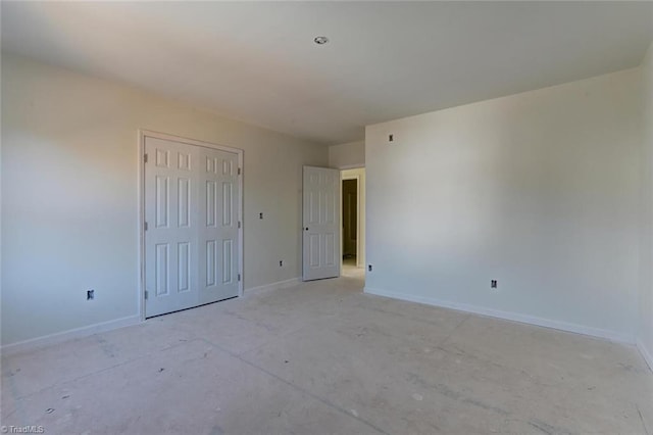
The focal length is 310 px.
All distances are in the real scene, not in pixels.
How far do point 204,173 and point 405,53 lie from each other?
2.85 meters

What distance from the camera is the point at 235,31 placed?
228cm

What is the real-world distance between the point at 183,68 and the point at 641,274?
4.62 m

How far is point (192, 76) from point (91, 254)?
6.75 ft

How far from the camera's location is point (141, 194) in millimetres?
3486

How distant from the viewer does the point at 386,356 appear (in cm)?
265

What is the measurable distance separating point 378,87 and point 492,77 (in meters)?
1.12

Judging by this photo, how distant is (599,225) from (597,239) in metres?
0.14

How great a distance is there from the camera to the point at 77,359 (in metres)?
2.58

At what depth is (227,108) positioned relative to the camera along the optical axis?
3998 millimetres

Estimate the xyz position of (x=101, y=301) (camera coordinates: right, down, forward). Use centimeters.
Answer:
(-233, 87, 320)

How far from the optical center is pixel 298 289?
198 inches

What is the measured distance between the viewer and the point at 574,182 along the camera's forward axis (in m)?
3.20

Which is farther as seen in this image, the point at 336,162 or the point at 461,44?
the point at 336,162

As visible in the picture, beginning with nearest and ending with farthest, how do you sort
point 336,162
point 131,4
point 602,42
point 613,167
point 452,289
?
point 131,4
point 602,42
point 613,167
point 452,289
point 336,162

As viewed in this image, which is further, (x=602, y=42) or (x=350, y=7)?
(x=602, y=42)

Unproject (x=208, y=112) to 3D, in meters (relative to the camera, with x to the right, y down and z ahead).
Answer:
(-1.57, -1.40, 4.13)

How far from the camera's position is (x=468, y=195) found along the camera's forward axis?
12.8 ft

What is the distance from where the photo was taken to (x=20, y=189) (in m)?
2.70

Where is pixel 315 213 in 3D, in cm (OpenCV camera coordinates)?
(-20, -7, 573)

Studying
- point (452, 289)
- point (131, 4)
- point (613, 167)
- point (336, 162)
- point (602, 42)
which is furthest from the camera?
point (336, 162)

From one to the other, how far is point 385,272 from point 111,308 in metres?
3.45

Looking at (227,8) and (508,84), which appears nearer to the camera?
(227,8)
